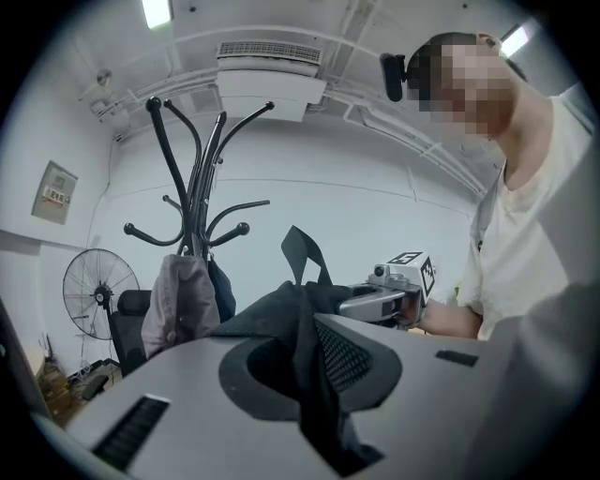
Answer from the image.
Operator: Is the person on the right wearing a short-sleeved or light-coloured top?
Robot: Yes, a light-coloured top.
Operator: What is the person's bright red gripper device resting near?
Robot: The gripper device isn't red; it's grey and white.
Operator: Compute the depth of pixel (384, 231) in camera coordinates.
Robot: Around 1.475 meters.
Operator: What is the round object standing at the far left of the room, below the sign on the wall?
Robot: It is a large fan with a round wire cage.
Operator: Need to know if the grey garment at (178, 305) is further from the camera than the black metal curved-arm coat rack at (194, 202).
Robot: No
